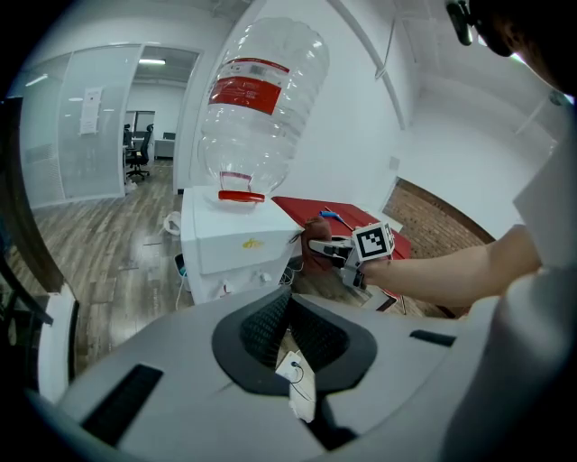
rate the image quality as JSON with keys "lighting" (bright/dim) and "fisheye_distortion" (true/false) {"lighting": "bright", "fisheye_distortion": true}
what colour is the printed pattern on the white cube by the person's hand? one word Black
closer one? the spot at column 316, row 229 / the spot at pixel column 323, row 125 the spot at column 316, row 229
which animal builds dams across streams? The beaver
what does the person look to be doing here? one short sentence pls They seem to be operating or demonstrating a hand-held gripper device near a water dispenser.
